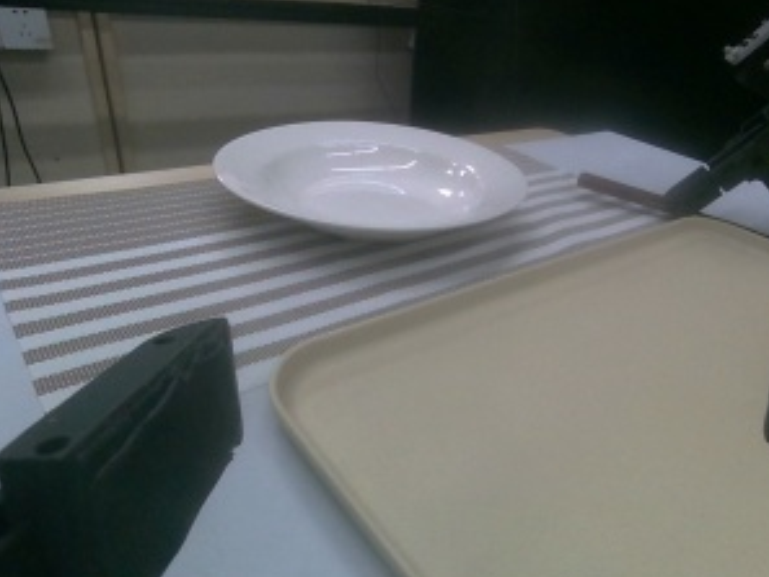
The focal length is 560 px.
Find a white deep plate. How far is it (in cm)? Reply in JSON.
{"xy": [371, 179], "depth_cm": 44.7}
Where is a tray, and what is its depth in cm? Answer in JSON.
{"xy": [524, 420], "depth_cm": 23.6}
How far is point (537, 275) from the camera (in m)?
0.334
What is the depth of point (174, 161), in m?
1.469
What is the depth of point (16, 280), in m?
0.284
